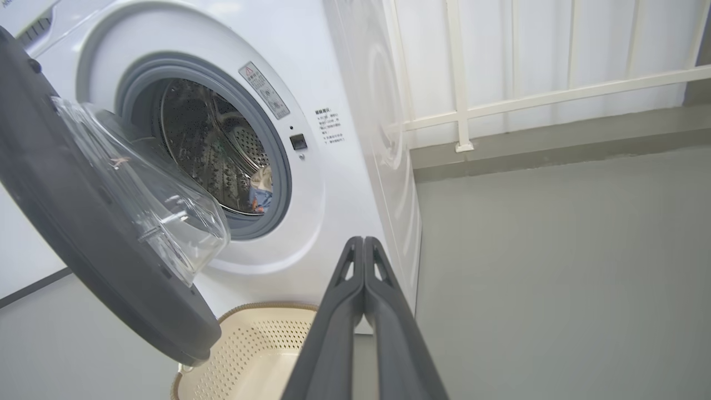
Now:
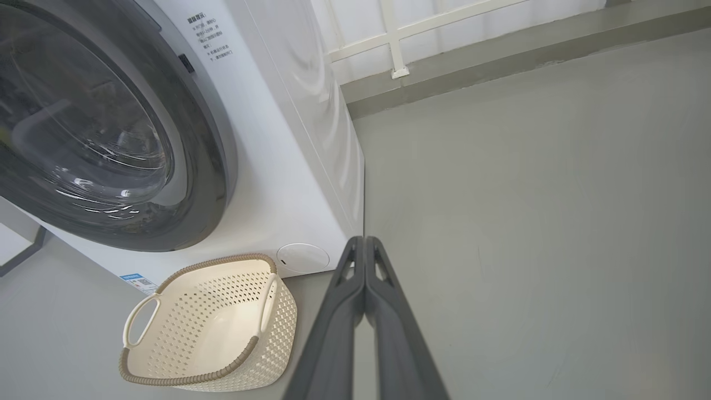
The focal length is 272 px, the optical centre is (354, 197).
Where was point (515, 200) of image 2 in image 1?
[584, 298]
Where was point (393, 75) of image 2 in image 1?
[457, 149]
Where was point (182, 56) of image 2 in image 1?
[300, 135]
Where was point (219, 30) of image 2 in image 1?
[338, 122]
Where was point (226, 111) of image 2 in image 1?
[325, 181]
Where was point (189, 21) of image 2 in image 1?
[316, 112]
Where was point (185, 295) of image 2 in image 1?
[239, 330]
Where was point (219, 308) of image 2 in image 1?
[265, 349]
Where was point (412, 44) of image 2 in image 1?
[478, 122]
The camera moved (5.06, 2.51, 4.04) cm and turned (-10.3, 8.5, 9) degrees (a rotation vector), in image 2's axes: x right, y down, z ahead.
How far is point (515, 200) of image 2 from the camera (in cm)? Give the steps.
Same point in image 1: (584, 298)
Lens distortion: small
Corrected for the turn = (584, 298) rotated by (10.3, -8.5, -9) degrees = (523, 209)
Disparity in y = 209 - 200 = 9 px, too small to triangulate
Depth by eye: about 54.2 cm
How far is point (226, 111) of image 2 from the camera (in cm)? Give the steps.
Same point in image 1: (325, 181)
Lens distortion: small
Corrected for the turn = (325, 181) rotated by (10.3, -8.5, -9) degrees = (276, 138)
Disparity in x = 276 - 226 = 50 px
Pixels from centre = 276 - 354 = -78 px
Depth = (focal length * move right - pixels from centre * move ahead) / disparity = (272 * 5.06 - (-78) * 4.04) / 50 = (1376.32 - (-315.12)) / 50 = 1691.44 / 50 = 33.8 cm
